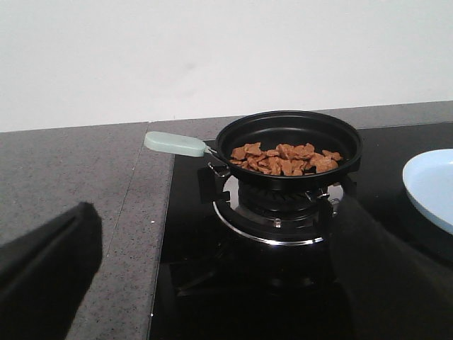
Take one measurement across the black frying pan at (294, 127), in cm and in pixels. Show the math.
True span ≈ 20.7 cm
Edges: (161, 151), (361, 151)
Span in the image = 361 − 161 = 200 px
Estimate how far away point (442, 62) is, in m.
0.66
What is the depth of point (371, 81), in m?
0.67
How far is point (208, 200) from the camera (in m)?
0.42
